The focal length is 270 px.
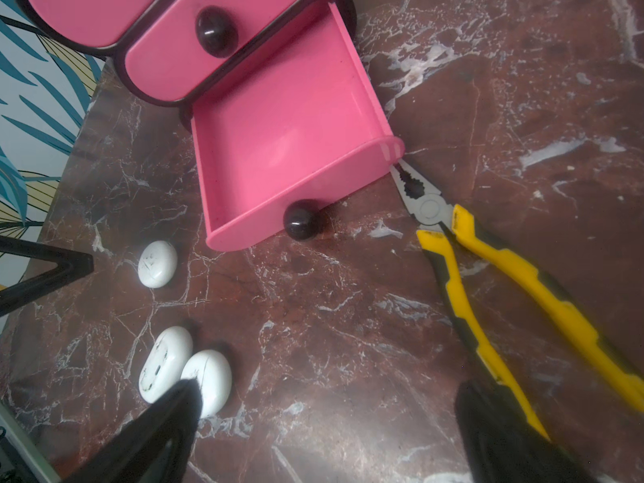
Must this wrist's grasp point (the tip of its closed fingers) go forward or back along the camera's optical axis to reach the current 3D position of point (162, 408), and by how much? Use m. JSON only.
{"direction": "back", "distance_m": 0.017}

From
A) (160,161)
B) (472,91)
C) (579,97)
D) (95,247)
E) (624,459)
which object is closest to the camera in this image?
(624,459)

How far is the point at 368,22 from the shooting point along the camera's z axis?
262mm

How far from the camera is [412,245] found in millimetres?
196

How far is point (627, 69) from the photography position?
6.31 inches

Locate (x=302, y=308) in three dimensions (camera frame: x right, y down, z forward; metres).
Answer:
(-0.016, 0.051, 0.225)

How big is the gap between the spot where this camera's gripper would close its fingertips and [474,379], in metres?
0.114

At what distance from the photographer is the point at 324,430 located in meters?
0.195

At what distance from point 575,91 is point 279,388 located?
0.283 m

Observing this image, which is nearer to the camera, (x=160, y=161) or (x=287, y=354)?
(x=287, y=354)

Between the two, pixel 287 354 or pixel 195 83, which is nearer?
pixel 287 354

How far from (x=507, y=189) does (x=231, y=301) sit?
241 mm

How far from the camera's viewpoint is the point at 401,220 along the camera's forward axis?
0.668 ft

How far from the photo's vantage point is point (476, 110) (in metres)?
0.196

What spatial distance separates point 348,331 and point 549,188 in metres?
0.157

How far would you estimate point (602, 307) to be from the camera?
143mm

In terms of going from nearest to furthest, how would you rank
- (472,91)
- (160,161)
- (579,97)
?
(579,97), (472,91), (160,161)

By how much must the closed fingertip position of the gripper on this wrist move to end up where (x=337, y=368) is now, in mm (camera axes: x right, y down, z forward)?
(10, 38, 105)

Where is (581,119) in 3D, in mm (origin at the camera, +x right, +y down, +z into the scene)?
(162, -71, 166)

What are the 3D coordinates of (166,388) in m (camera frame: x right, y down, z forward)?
(-0.142, 0.125, 0.251)

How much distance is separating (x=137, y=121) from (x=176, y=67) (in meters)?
0.266

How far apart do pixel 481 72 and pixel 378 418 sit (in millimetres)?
243

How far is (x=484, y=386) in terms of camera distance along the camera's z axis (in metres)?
0.158

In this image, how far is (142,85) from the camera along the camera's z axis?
0.239 metres

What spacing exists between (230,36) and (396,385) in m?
0.264

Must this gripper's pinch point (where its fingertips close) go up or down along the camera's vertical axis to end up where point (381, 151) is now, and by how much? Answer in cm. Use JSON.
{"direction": "up", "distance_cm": 10.7}

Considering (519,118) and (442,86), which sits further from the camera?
(442,86)
